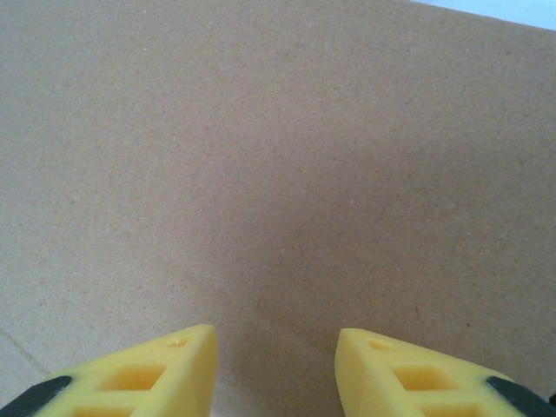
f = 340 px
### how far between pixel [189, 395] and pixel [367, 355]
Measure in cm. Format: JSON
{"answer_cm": 3.8}

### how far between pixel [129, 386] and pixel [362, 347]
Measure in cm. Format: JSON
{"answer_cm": 4.9}

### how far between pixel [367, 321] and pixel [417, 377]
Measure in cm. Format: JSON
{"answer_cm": 3.7}

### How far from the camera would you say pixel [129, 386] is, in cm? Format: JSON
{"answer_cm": 6.9}

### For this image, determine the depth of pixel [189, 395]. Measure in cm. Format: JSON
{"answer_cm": 7.0}

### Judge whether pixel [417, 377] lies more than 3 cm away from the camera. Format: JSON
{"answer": true}

